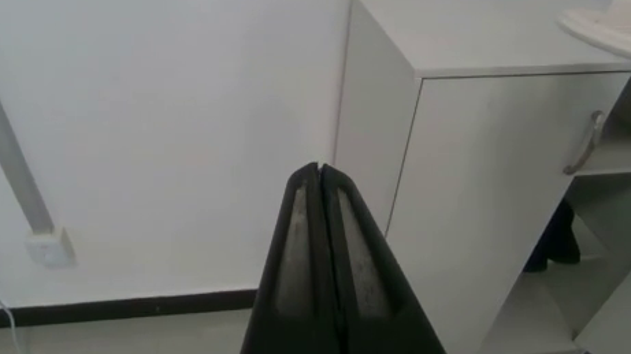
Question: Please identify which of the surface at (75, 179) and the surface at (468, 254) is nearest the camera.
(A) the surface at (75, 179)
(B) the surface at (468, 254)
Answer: (B) the surface at (468, 254)

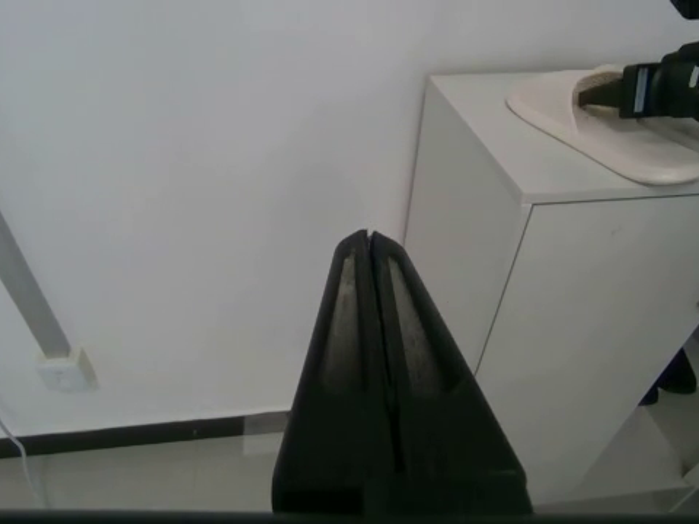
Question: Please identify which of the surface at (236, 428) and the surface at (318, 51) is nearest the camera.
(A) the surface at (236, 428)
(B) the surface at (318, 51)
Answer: (B) the surface at (318, 51)

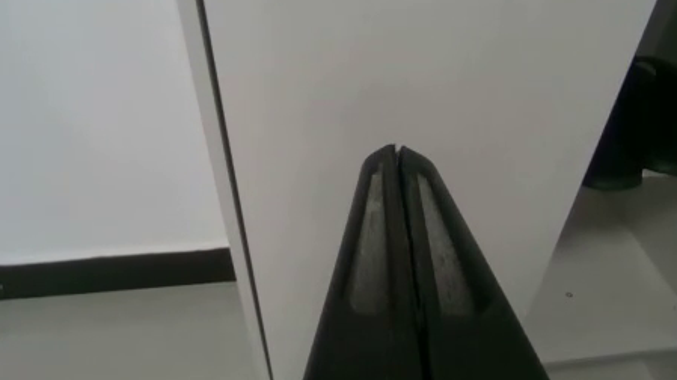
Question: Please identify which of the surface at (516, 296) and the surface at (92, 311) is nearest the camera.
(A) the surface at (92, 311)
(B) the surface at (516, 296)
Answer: (B) the surface at (516, 296)

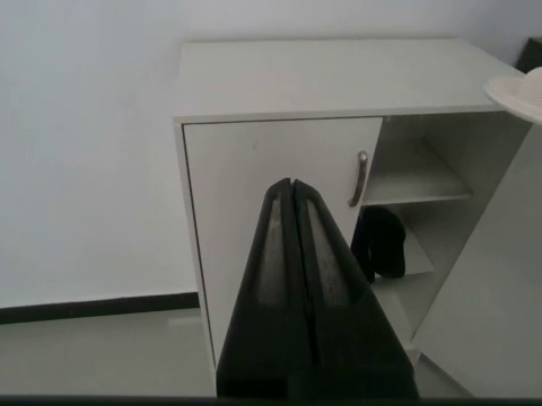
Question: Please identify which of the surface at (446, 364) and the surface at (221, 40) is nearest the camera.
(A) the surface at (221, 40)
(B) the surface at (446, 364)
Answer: (A) the surface at (221, 40)

